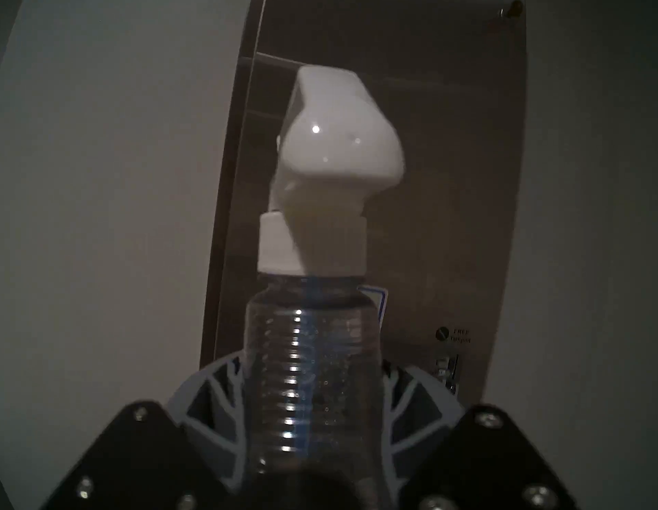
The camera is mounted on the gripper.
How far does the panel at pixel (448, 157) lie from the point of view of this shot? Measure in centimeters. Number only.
34.4
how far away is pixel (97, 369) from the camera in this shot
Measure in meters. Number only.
0.330
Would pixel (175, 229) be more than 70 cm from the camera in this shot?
nope
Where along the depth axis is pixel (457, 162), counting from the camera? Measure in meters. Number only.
0.347
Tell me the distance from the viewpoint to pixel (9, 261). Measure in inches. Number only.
12.0
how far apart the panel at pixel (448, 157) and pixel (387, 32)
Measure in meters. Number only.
0.142
